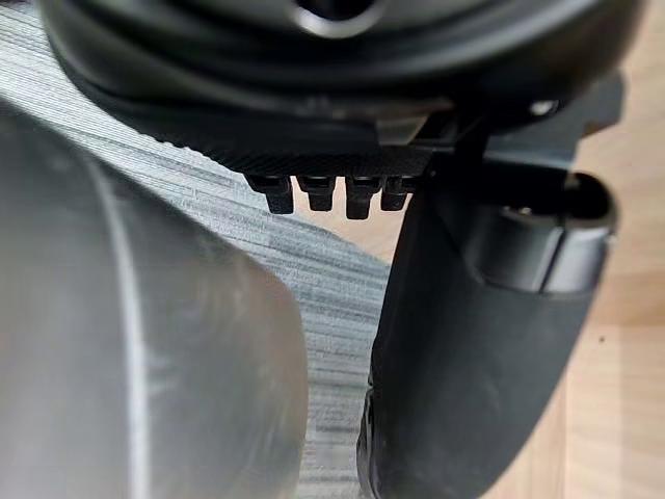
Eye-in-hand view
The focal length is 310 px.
Q: Quick one: depth of the spot at pixel x=117, y=187?
A: 8.2 cm
Q: Tell me how far into the scene the spot at pixel x=32, y=77 sits, measured from the camera.
A: 44.9 cm
Q: Estimate how far from the lens the spot at pixel x=261, y=94 is.
A: 4.6 cm
Q: In terms of distance to the camera, which is greater: the spot at pixel x=90, y=240 or the spot at pixel x=379, y=262?
A: the spot at pixel x=379, y=262
Q: Which has the larger distance to the camera, the spot at pixel x=349, y=471 or the spot at pixel x=89, y=195?
A: the spot at pixel x=349, y=471
Q: Report the point-to-point distance between the spot at pixel x=261, y=94 and the spot at pixel x=89, y=195.
A: 5.7 cm
